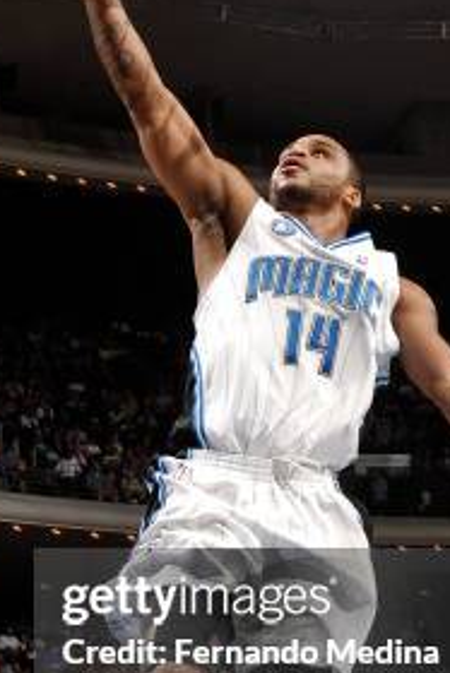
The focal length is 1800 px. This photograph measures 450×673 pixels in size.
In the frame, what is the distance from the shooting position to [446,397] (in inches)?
160

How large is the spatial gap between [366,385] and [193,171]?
0.61 metres

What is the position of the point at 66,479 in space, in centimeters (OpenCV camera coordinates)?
(-202, 183, 2292)

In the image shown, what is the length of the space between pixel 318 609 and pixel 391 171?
73.7 ft

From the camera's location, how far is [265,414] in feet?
12.7

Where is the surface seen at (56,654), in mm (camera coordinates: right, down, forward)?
(-2042, 3869, 21761)

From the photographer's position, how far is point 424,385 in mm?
4194

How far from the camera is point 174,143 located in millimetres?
3848

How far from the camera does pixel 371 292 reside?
4072 mm

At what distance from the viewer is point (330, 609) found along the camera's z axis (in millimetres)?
3726

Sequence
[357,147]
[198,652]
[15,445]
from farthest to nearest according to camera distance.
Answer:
[357,147] → [15,445] → [198,652]

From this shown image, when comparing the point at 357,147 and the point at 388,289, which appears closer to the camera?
the point at 388,289

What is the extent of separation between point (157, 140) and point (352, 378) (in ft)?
2.25

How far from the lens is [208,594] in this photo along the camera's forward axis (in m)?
3.63

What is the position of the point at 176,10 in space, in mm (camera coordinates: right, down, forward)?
(-668, -4510, 25065)

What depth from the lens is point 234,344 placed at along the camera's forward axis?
391cm

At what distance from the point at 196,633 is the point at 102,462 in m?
20.2

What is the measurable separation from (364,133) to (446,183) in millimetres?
3134

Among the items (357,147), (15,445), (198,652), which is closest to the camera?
(198,652)

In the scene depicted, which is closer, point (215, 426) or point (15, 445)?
point (215, 426)

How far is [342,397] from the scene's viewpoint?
398 centimetres

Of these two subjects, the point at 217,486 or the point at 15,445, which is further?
the point at 15,445

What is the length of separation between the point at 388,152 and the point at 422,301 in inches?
951
